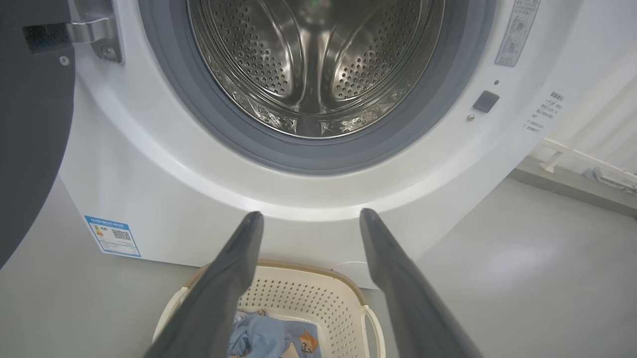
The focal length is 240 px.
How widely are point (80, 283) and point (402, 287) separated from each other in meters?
0.544

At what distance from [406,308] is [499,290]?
81.1 cm

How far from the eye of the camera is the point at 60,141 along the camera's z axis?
0.197m

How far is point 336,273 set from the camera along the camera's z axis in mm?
415

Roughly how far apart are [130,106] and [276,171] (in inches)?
6.84

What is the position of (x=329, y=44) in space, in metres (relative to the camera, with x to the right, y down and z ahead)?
(0.025, -0.263, 0.489)

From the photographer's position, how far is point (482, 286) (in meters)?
0.656

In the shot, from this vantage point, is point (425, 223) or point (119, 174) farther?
point (425, 223)

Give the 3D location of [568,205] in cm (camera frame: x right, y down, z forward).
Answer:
(126.4, 14.5, 119.9)

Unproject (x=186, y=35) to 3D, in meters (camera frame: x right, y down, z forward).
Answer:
(-0.118, -0.128, 0.220)

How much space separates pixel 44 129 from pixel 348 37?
468 mm

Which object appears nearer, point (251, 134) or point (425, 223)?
point (251, 134)

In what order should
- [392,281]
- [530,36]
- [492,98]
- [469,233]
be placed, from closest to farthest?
[392,281] → [530,36] → [492,98] → [469,233]

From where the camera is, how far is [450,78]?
251 millimetres

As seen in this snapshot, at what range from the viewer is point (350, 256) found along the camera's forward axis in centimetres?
44.7

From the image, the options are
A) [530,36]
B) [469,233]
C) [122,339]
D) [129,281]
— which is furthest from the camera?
[469,233]

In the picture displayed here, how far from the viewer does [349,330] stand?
1.312ft

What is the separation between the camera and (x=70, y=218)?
0.462 m

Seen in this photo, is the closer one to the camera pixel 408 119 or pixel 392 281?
pixel 392 281

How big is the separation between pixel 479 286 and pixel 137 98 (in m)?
0.830

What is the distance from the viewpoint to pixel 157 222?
362mm

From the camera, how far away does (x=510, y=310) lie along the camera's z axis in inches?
24.65

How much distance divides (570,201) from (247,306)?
1673mm
